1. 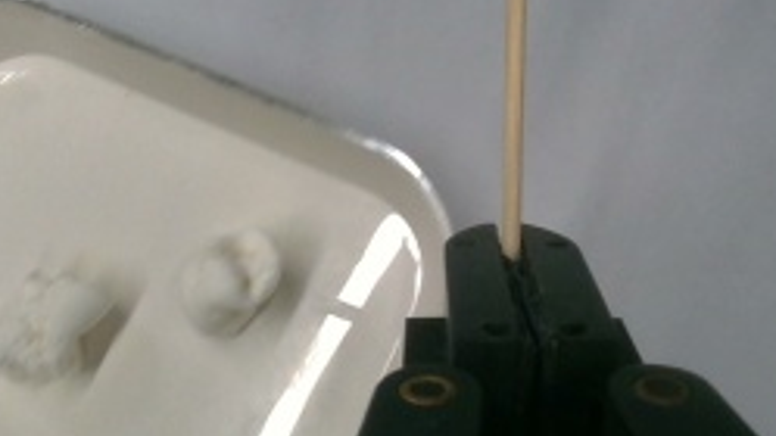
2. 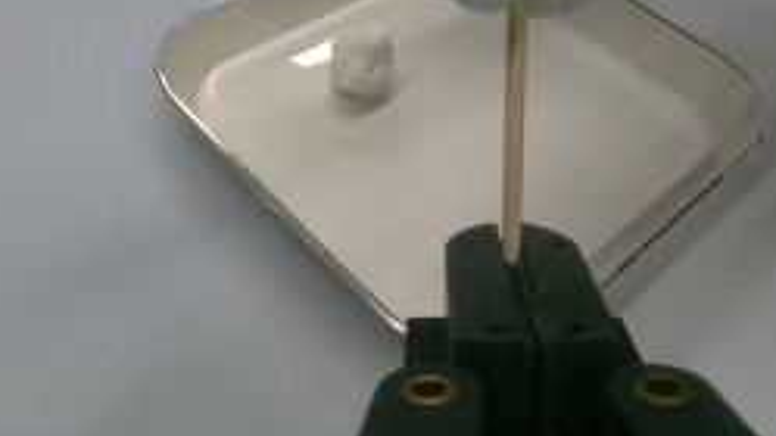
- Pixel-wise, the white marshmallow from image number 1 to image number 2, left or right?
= right
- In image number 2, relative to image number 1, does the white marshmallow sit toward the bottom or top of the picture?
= top
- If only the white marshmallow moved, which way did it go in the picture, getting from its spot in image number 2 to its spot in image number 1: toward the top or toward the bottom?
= toward the bottom
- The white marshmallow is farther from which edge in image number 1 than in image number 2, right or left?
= right
